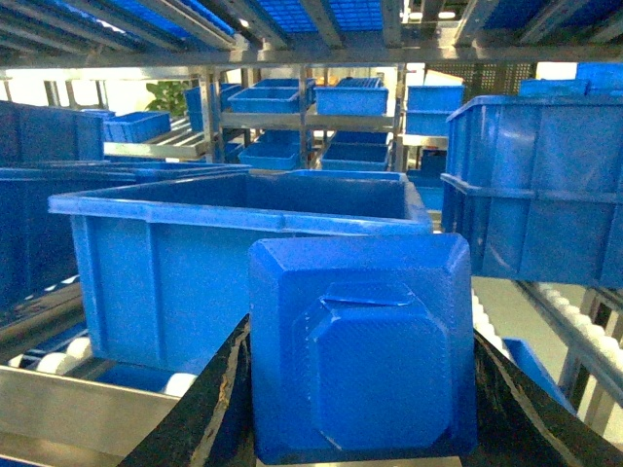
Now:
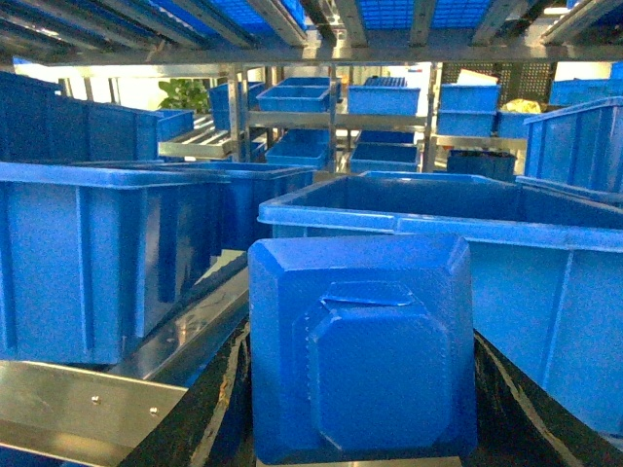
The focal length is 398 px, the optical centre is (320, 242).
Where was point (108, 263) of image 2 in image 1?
out of view
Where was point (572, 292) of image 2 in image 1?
hidden
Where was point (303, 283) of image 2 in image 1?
moved
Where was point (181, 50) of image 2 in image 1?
[117, 53]
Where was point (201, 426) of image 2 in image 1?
on the gripper
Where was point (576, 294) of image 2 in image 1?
hidden
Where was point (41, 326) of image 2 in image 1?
out of view
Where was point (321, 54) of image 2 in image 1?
[249, 57]
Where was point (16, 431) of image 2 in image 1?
out of view
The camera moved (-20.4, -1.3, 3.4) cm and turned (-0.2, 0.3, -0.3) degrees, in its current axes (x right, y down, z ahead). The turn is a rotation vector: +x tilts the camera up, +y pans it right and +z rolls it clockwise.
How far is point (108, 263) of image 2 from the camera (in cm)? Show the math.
Match in image 1: out of view, so can't triangulate
Depth by eye ≈ 32.9 cm
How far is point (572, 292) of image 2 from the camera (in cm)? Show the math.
Match in image 1: hidden, so can't triangulate
Depth by eye ≈ 29.5 cm
